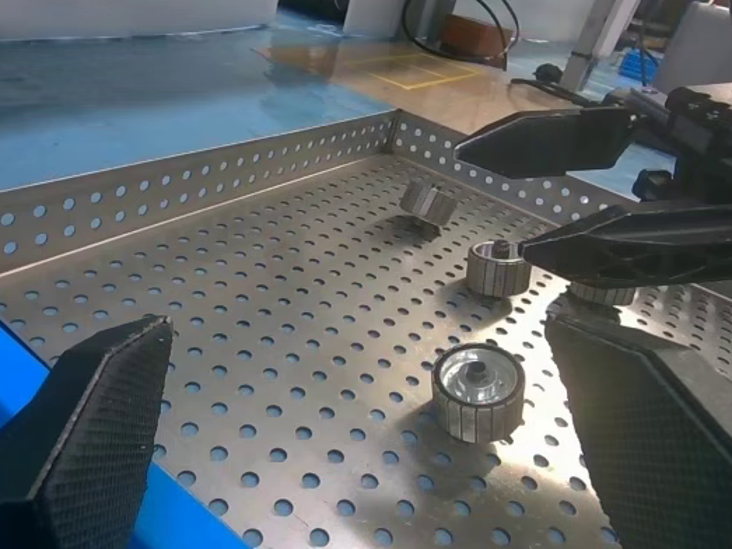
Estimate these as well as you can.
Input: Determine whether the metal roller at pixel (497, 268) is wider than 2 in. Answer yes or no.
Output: no
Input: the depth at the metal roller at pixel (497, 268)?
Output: ~0.295 m
